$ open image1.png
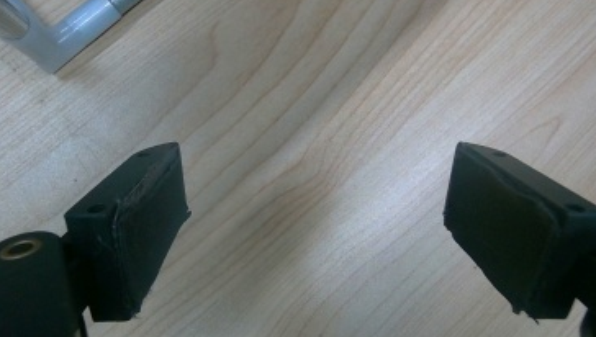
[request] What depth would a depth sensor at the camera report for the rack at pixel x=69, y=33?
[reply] Roughly 0.130 meters
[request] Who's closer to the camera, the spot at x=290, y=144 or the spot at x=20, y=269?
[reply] The spot at x=20, y=269
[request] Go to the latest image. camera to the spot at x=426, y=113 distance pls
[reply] Roughly 0.159 meters
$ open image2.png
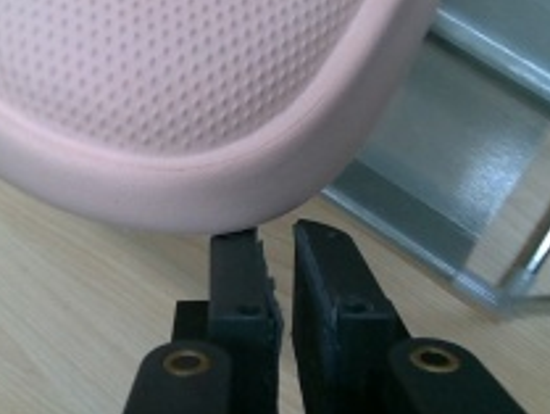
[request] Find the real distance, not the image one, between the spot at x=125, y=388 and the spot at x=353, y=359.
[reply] Roughly 0.246 meters
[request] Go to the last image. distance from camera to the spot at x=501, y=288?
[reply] Roughly 0.306 meters
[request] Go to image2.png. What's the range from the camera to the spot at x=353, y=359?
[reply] Roughly 0.079 meters
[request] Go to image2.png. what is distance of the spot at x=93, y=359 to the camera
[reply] Roughly 0.298 meters
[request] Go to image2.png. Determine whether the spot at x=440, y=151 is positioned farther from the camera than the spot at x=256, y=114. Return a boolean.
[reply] True
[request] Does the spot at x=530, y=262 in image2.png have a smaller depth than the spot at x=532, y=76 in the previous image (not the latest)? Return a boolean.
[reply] False
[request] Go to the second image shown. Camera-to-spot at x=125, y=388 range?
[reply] Roughly 0.295 meters
